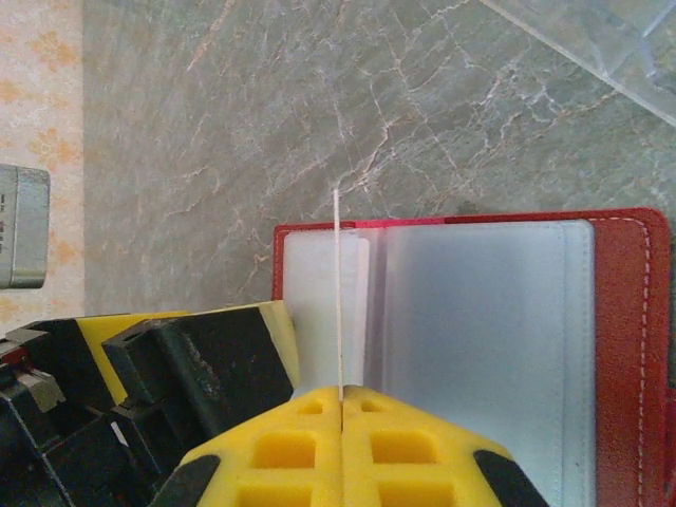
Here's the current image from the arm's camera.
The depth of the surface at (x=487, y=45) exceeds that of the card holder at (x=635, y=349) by 3.4 cm.
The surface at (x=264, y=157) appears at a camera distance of 22.1 cm.
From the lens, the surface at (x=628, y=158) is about 10.0 cm away.
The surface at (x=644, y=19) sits 9.8 cm from the camera.
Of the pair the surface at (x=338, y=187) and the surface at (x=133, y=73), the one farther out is the surface at (x=133, y=73).
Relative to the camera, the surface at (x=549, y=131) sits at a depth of 11.3 cm.
